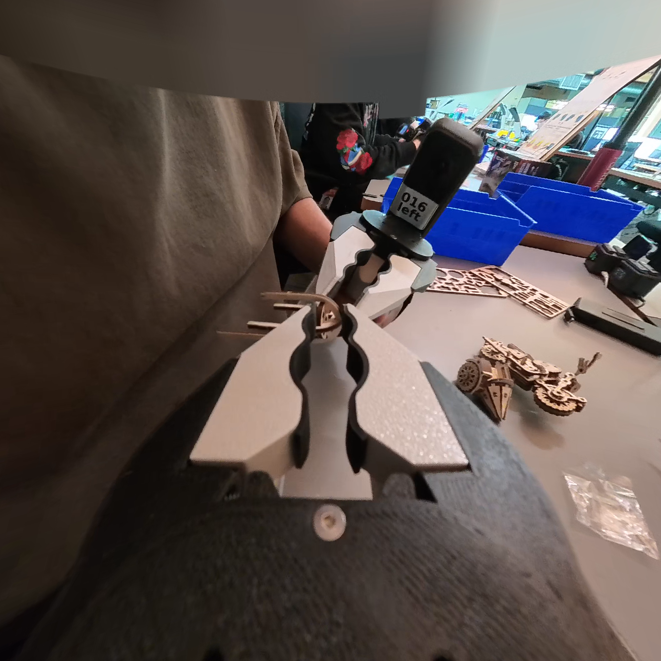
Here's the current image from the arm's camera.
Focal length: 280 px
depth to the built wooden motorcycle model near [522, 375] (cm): 31.7
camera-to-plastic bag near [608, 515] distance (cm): 23.6
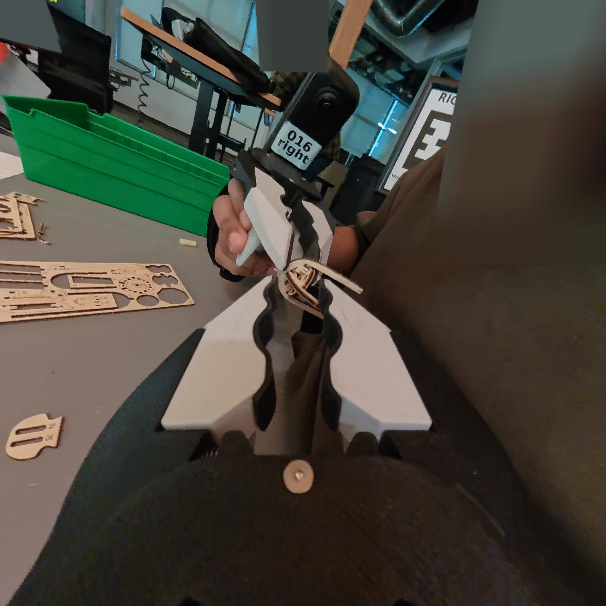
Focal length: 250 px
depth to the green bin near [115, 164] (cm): 38.3
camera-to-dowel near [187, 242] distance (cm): 41.9
